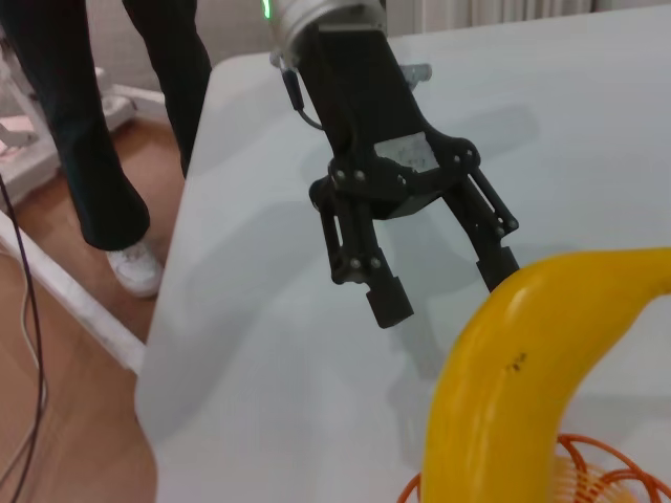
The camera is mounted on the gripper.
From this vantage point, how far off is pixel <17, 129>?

It's 1756mm away.

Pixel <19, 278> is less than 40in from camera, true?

Nope.

